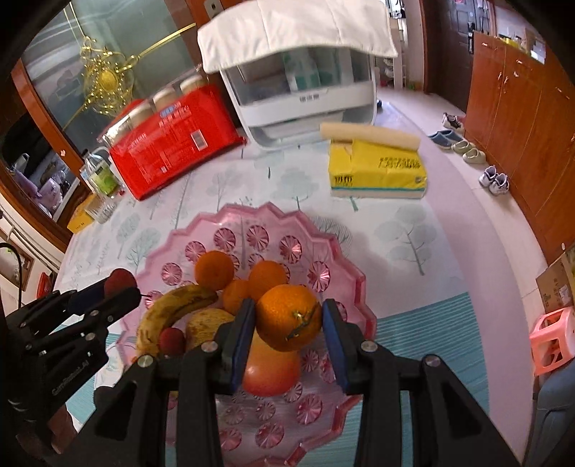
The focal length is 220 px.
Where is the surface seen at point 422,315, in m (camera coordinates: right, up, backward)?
(0.144, -0.074, -0.196)

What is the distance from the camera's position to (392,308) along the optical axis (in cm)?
20.9

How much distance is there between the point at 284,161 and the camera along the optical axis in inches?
14.85

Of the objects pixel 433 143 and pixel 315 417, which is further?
pixel 433 143

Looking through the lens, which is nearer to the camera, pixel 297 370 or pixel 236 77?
pixel 297 370

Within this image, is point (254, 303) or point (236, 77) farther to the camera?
point (236, 77)

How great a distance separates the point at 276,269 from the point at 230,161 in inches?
12.28

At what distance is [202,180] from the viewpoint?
41.4cm

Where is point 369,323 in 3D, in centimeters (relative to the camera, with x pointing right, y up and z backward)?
(6.0, -5.6, -14.7)

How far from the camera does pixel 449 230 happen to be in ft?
0.767

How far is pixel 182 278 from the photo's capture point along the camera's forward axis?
0.254m

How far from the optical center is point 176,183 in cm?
44.1

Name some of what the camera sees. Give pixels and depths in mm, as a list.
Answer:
- spotted banana [172,313]: 215 mm
- large orange [289,315]: 109 mm

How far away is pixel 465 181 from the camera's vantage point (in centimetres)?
26.4

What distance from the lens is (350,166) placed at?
26.1cm

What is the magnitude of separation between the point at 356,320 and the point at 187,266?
0.682 ft

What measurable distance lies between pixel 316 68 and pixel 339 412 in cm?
43.1

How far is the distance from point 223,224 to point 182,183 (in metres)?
0.267
